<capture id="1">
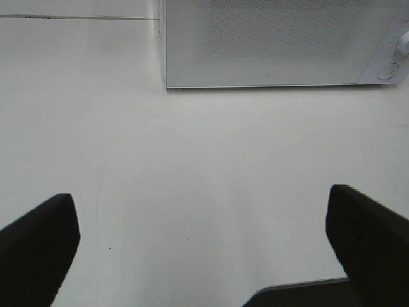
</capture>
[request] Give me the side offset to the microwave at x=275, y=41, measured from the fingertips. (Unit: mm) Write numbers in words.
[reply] one hundred sixteen millimetres right
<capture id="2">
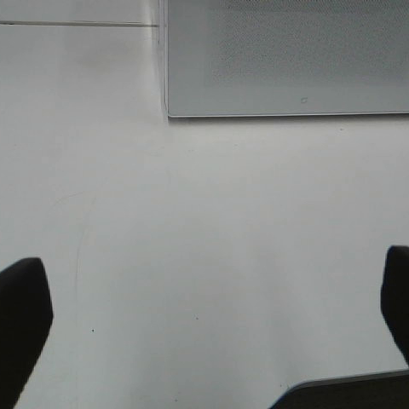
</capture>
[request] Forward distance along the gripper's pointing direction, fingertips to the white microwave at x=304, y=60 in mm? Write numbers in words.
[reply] four hundred six millimetres
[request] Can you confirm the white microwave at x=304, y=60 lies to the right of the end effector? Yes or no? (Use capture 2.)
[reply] yes
